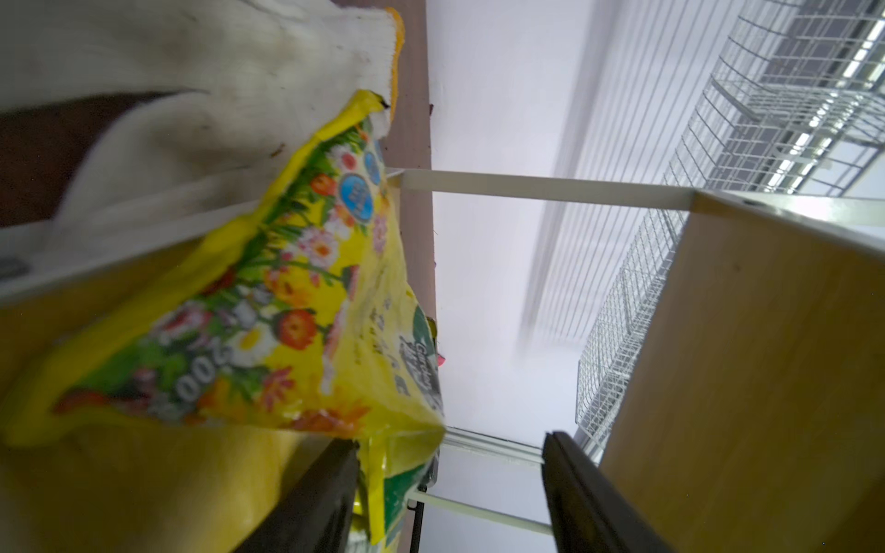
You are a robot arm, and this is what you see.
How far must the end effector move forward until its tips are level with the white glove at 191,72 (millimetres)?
Around 38 mm.
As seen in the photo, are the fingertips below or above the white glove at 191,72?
Below.
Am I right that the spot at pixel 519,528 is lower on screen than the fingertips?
Yes.
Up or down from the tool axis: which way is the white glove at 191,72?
Up.
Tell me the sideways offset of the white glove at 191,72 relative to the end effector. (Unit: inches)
Left: 2.8 in.
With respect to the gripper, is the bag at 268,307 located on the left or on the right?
Left.
